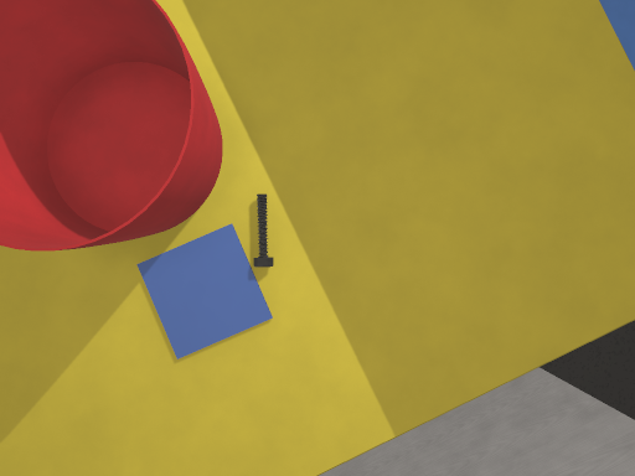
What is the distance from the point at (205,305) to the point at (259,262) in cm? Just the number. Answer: 6.7
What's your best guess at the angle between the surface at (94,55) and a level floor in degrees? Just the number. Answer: 84
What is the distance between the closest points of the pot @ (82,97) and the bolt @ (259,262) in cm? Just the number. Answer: 4.0
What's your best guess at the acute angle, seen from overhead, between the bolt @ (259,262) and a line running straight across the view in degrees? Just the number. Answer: 88
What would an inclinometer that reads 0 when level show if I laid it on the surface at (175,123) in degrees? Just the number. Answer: 0
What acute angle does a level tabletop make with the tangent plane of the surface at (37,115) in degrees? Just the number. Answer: 83
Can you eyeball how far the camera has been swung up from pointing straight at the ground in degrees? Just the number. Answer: 1
